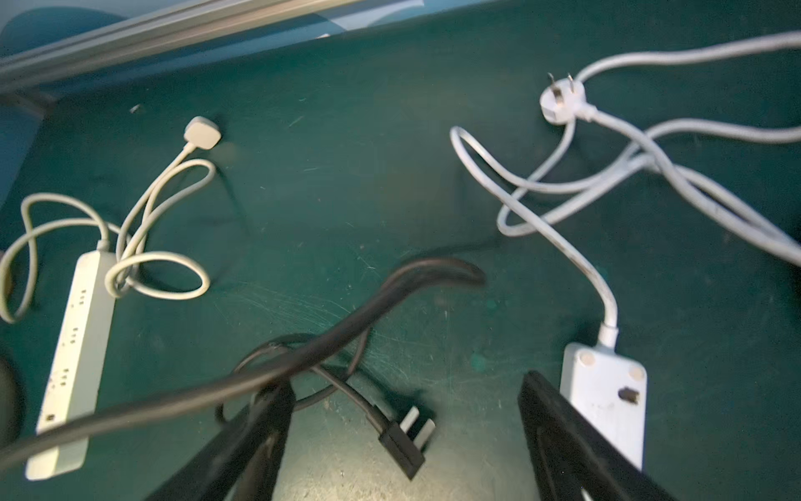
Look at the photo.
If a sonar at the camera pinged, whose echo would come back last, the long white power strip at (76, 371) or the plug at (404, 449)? The long white power strip
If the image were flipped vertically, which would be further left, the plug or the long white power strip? The long white power strip
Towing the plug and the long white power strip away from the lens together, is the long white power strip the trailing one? No
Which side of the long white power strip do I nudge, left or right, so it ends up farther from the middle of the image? Right
